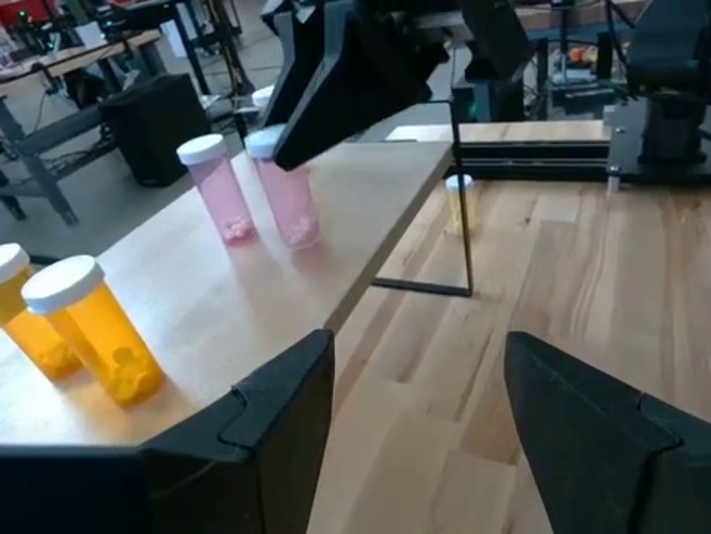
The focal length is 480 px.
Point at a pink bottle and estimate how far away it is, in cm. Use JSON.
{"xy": [202, 153], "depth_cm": 26.4}
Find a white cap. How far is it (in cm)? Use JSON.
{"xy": [67, 281], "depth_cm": 17.0}
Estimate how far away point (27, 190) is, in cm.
296.8
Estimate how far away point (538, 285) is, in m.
0.43
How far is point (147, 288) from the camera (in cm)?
27.2
